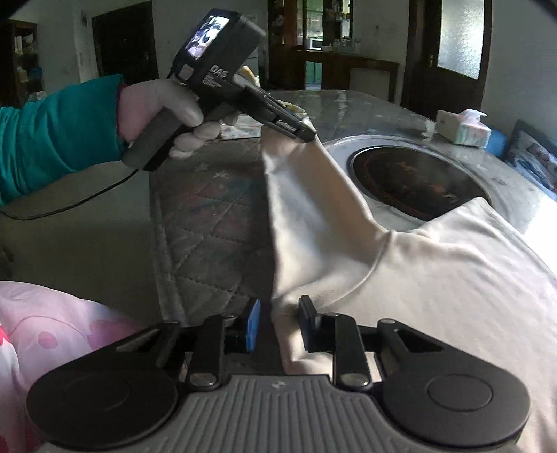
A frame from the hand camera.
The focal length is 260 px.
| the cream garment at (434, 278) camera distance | 183 mm |
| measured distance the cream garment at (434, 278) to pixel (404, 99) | 2633 mm |
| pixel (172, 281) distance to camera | 193 mm |
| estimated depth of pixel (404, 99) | 2069 mm |
